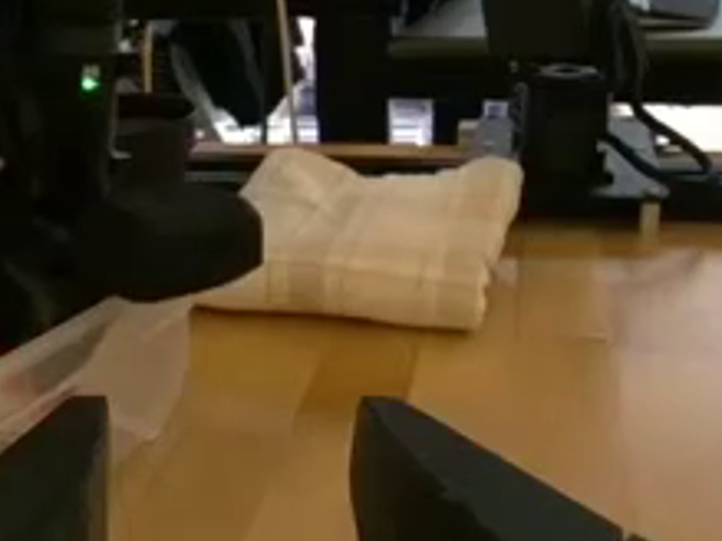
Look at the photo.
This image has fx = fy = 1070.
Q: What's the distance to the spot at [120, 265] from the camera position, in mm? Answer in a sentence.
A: The spot at [120, 265] sits about 370 mm away.
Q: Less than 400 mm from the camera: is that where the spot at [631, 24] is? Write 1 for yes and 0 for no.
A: 0
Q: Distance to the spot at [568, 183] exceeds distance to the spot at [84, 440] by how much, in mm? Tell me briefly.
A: By about 669 mm.
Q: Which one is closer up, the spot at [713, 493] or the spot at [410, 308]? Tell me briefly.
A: Closer: the spot at [713, 493]
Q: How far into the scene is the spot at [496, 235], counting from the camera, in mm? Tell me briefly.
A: Close to 625 mm.
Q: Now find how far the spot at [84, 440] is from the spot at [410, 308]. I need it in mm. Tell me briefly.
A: ~486 mm
